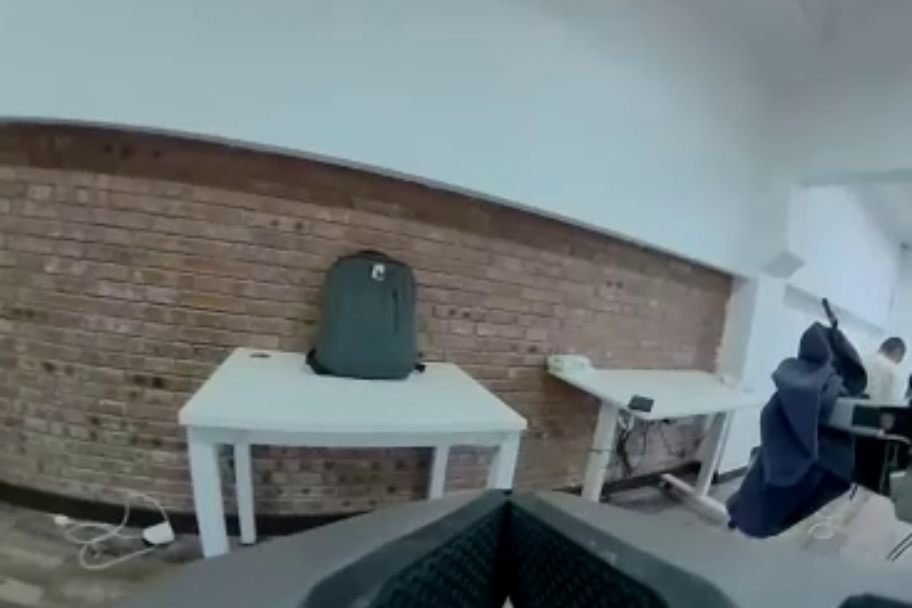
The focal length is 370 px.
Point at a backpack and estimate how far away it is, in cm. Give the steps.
Pixel: (364, 318)
Edge pixels: (319, 316), (416, 316)
Apparent size = 416 - 319 = 97 px
Real size ≈ 29.2 cm
Depth = focal length × real size / apparent size = 370 × 29.2 / 97 = 111.4 cm
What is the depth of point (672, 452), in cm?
215.6
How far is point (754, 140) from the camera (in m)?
2.017
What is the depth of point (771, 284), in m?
2.152
